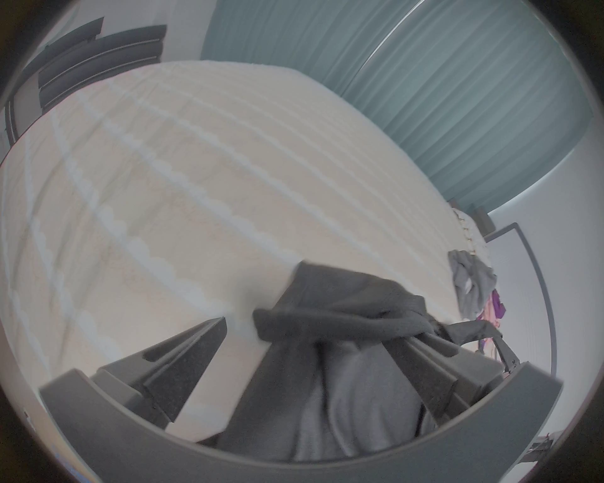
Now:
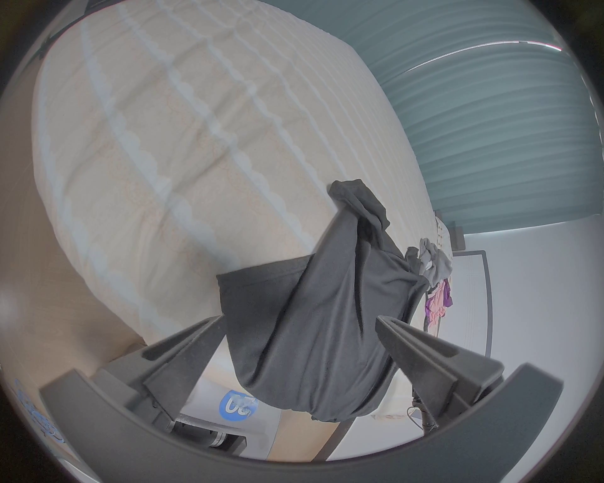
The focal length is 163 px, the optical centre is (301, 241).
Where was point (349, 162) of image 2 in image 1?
[283, 221]
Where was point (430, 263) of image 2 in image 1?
[469, 282]
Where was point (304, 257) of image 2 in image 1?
[199, 436]
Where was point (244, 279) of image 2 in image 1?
out of view
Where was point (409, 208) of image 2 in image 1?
[421, 224]
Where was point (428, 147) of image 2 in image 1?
[417, 138]
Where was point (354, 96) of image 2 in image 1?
[294, 114]
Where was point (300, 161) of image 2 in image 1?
[162, 281]
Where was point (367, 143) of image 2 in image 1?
[324, 168]
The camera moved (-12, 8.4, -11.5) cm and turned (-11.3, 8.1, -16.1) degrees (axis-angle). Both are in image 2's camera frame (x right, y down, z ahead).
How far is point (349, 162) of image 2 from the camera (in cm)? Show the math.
Match in image 1: (283, 221)
Lens distortion: too large to triangulate
Depth ≈ 27.7 cm
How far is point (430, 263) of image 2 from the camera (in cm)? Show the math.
Match in image 1: (469, 282)
Lens distortion: too large to triangulate
Depth ≈ 54.2 cm
